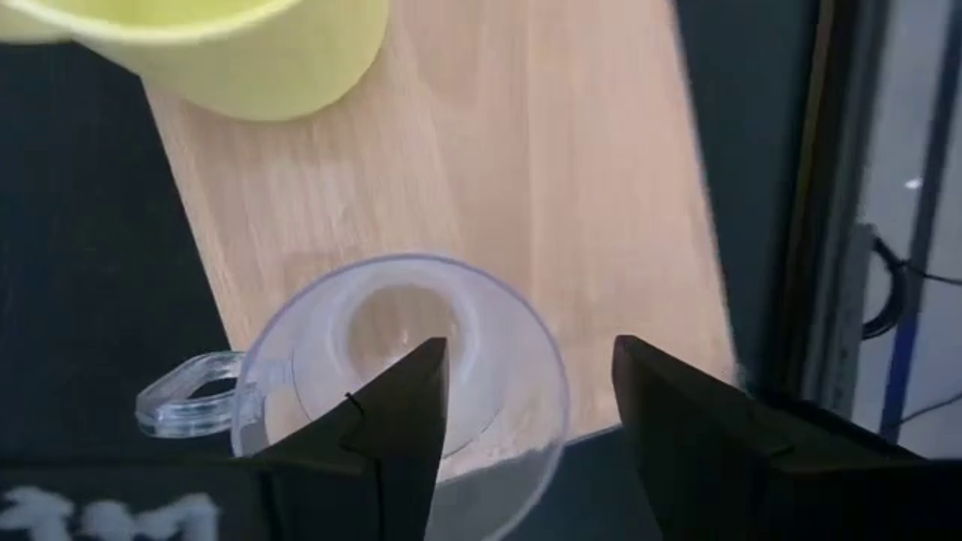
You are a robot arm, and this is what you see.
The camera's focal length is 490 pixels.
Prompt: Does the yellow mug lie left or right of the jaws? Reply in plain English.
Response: The yellow mug? left.

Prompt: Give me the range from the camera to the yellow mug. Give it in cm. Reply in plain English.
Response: 10 cm or so.

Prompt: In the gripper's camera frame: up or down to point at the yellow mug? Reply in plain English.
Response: Nudge it up.

